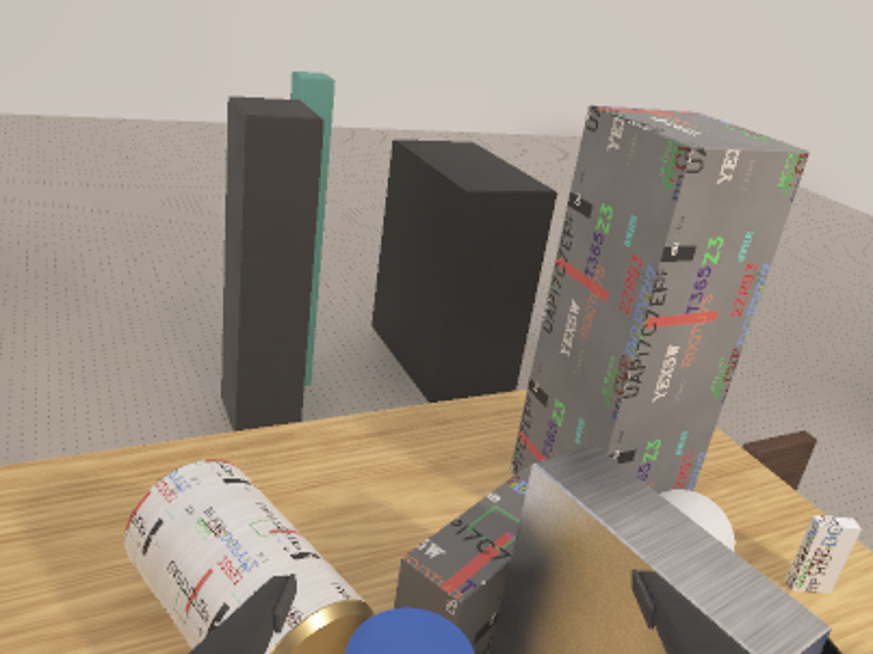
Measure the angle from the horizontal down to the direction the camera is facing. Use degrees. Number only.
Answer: 27
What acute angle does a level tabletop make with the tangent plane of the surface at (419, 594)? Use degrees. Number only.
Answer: 90
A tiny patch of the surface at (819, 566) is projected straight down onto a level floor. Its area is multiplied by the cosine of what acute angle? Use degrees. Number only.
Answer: 90
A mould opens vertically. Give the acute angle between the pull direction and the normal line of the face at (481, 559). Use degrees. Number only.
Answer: 0
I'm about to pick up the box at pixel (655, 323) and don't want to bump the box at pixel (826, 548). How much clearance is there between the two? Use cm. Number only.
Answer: 6.6
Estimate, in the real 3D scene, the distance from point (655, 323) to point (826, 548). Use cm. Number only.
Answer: 18.0
